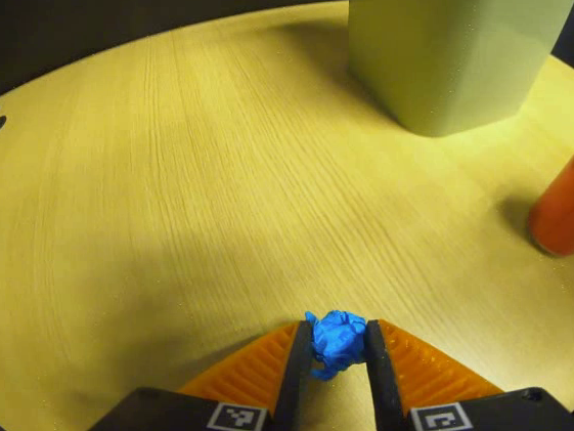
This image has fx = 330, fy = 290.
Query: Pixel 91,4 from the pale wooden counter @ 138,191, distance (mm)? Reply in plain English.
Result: Straight line: 360 mm.
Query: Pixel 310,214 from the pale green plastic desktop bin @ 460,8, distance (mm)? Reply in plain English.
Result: Straight line: 201 mm.
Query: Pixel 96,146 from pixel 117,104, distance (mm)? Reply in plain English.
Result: Straight line: 79 mm.
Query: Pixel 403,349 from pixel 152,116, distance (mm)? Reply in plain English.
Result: Straight line: 329 mm.
